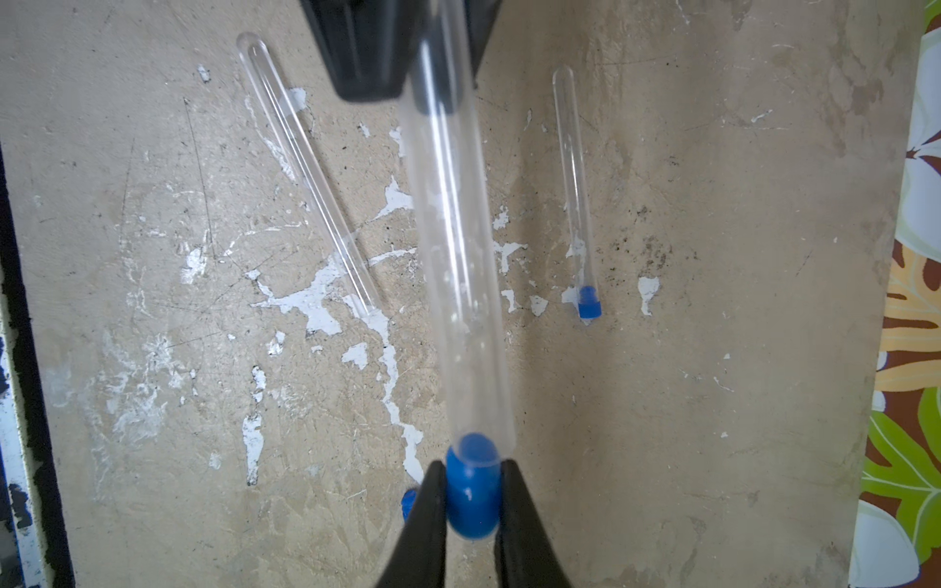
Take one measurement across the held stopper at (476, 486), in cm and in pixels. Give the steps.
Physical size ≈ 1.3 cm
Edge pixels: (447, 486), (500, 486)
Size in the image = 500 − 447 = 53 px
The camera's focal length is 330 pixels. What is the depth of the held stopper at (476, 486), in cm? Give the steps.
Depth = focal length × physical size ÷ size in the image = 330 × 1.3 ÷ 53 = 8.1 cm
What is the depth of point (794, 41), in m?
0.281
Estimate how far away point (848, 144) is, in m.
0.314
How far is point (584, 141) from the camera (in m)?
0.236
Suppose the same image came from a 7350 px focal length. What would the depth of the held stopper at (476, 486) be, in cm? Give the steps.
Depth = focal length × physical size ÷ size in the image = 7350 × 1.3 ÷ 53 = 180.3 cm
